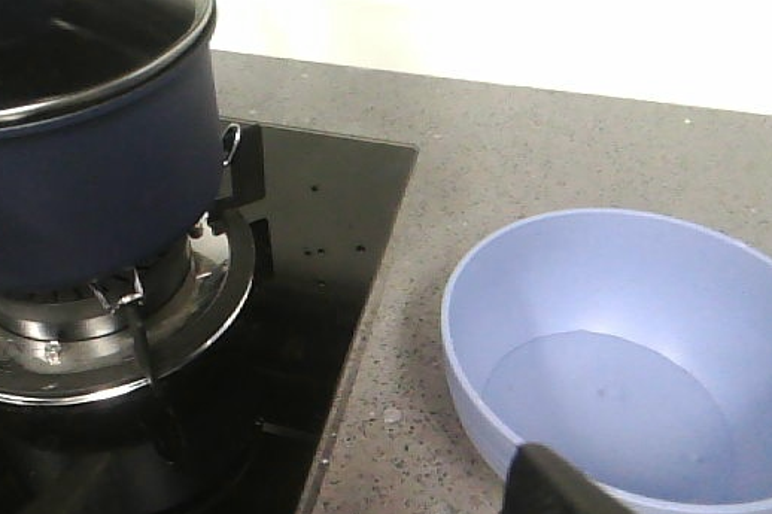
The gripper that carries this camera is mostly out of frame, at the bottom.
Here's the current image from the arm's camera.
Q: If I wanted my jaws lined up with the burner at (49, 347), how far would I slide sideways (centimeters)?
A: left 12.7
Q: How far ahead of the fingertips, along the gripper's axis, is the burner at (49, 347) (centimeters)?
A: 22.7
